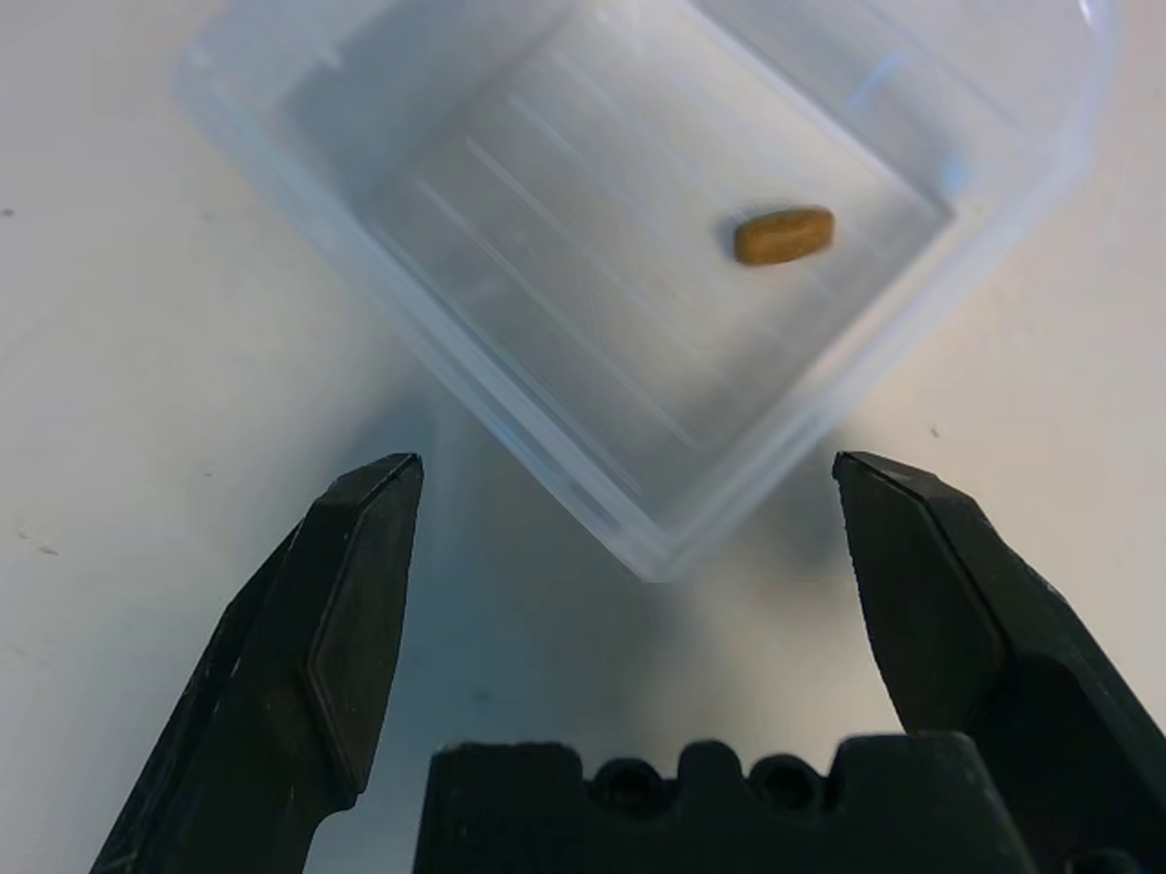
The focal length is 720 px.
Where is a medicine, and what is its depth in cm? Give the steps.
Pixel: (787, 235)
Edges: (726, 246), (836, 226)
Apparent size = √((836 − 726)² + (246 − 226)²) = 112 px
True size ≈ 2.2 cm
Depth = focal length × true size / apparent size = 720 × 2.2 / 112 = 14.1 cm
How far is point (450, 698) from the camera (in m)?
0.13
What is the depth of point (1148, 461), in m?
0.13
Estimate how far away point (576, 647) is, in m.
0.13
